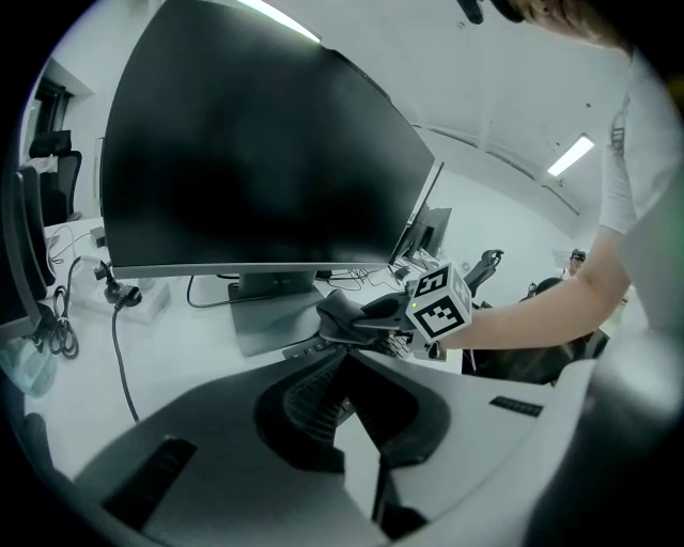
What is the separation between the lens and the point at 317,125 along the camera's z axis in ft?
0.516

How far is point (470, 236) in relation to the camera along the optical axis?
2.787 m

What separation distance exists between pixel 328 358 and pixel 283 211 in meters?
0.189

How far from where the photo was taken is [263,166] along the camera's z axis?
0.506 ft

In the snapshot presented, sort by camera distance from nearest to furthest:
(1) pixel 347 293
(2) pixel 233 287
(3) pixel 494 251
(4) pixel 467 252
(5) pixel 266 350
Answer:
(5) pixel 266 350 → (2) pixel 233 287 → (1) pixel 347 293 → (3) pixel 494 251 → (4) pixel 467 252

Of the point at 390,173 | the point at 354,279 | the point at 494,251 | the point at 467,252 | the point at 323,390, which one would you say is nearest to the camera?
the point at 323,390

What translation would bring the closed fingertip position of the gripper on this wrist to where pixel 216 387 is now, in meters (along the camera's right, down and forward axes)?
(-0.062, -0.005, -0.061)

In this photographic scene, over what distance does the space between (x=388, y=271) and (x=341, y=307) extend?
53.7 centimetres

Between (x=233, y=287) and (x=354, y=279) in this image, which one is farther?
(x=354, y=279)

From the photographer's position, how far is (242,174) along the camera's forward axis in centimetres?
14.6

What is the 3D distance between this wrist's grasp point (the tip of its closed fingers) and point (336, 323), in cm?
19.4

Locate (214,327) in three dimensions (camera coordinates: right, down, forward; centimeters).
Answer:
(-22.1, 9.4, 22.2)

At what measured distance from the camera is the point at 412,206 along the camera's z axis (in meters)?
0.372

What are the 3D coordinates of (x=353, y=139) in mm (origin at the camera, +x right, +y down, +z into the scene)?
(12, -192, 194)

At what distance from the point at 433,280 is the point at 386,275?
521 mm

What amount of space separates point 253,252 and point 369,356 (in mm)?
199

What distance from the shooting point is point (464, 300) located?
181 mm

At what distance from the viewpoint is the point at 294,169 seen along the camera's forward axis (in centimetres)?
17.7

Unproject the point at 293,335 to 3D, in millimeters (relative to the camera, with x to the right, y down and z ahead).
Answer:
(-92, 115, 273)

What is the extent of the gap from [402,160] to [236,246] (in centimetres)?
32.5

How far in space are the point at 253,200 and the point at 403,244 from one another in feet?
1.466

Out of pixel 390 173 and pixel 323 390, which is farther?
pixel 390 173

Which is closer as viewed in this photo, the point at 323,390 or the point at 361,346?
the point at 323,390

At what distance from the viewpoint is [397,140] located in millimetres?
234

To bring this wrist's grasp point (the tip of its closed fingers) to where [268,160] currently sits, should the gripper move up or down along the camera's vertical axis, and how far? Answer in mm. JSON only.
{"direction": "up", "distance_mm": 182}

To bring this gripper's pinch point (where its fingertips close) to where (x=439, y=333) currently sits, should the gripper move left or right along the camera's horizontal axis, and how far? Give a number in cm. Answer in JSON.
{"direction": "right", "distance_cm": 12.1}

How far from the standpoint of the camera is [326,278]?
498mm
